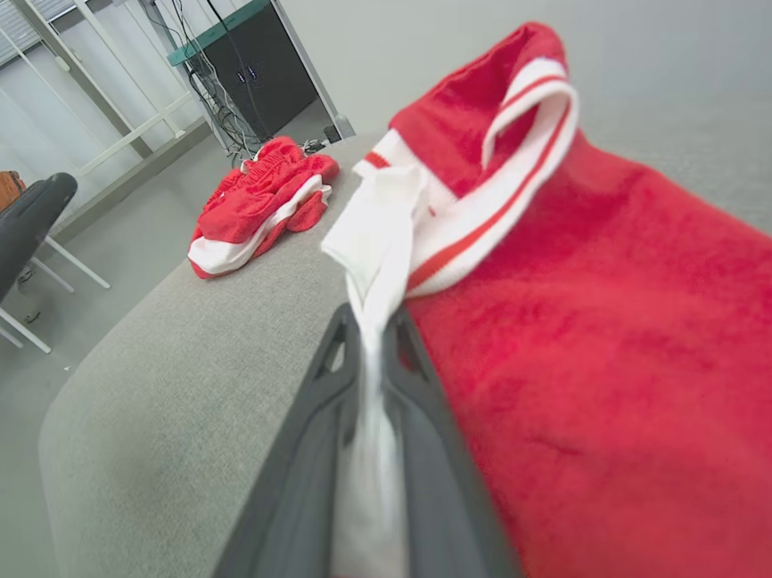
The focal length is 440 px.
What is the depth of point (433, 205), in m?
0.118
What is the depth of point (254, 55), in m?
2.024
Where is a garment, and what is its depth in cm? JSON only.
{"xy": [268, 200], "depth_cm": 39.0}
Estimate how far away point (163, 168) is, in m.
3.311
